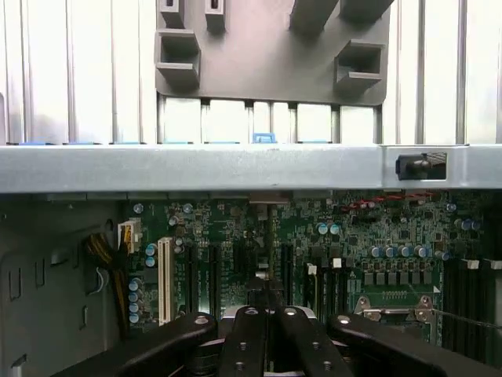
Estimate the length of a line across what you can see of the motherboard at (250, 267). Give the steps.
Actual size ≈ 27.5 cm
Endpoints: (129, 267), (444, 267)
Size in the image = 444 - 129 = 315 px
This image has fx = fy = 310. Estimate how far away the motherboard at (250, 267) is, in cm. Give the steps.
Depth = focal length × actual size / size in the image = 310 × 27.5 / 315 = 27.1 cm
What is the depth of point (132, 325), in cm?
26.1
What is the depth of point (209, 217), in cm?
26.4
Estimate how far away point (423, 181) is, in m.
0.12
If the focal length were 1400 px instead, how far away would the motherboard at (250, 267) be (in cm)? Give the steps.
Depth = focal length × actual size / size in the image = 1400 × 27.5 / 315 = 122.2 cm
